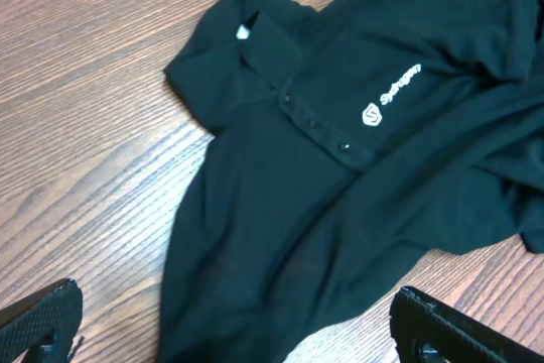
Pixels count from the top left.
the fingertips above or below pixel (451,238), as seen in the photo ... below
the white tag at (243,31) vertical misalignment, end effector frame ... 6.3 centimetres up
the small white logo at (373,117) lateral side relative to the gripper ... right
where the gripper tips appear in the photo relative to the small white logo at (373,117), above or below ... below
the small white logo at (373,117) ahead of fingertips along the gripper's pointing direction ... 25.6 centimetres
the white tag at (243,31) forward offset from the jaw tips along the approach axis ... 29.7 centimetres
